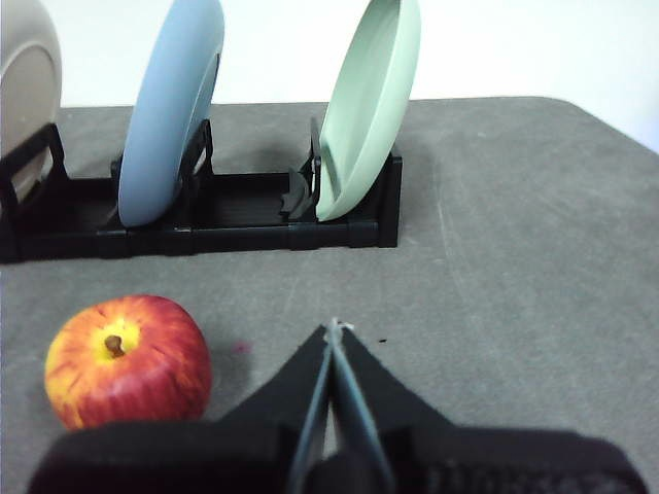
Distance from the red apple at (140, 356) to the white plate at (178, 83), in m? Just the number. 0.173
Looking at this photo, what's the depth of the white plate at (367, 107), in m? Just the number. 0.414
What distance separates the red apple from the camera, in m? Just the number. 0.205
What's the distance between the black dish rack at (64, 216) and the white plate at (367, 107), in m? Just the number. 0.288
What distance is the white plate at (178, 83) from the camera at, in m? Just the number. 0.291
